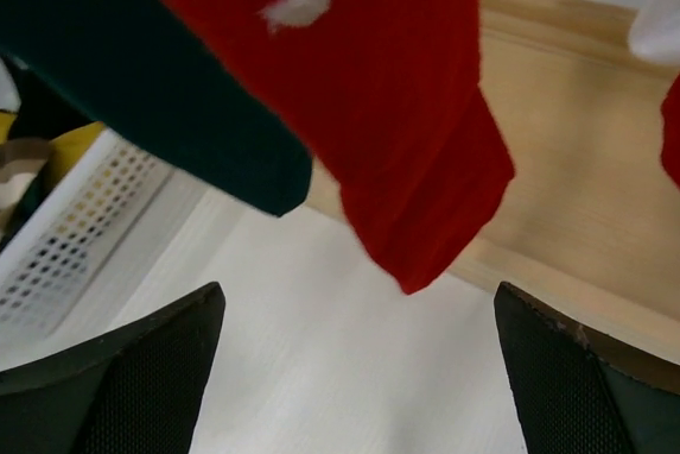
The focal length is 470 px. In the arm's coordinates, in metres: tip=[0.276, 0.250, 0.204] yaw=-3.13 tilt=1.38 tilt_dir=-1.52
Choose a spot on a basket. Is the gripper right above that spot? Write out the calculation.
Basket: at (40, 273)
Where the gripper would land: (418, 392)
Offset right in the picture ≈ -0.267 m
Offset up in the picture ≈ 0.082 m
Picture right, in the arm's axes = (cos(yaw), sin(yaw)) = (cos(-3.13), sin(-3.13)) = (-1.000, -0.012)
Picture up, in the arm's axes = (-sin(yaw), cos(yaw)) = (0.012, -1.000)
Move = offset right * picture right + offset up * picture up = -0.267 * (-1.000, -0.012) + 0.082 * (0.012, -1.000) = (0.268, -0.079) m
Goal = tip + move = (0.276, 0.250) + (0.268, -0.079) = (0.544, 0.171) m
Length of the move = sqrt(0.268^2 + (-0.079)^2) = 0.279 m
Lined up (within 0.02 m)? 0.279 >= 0.02, so no
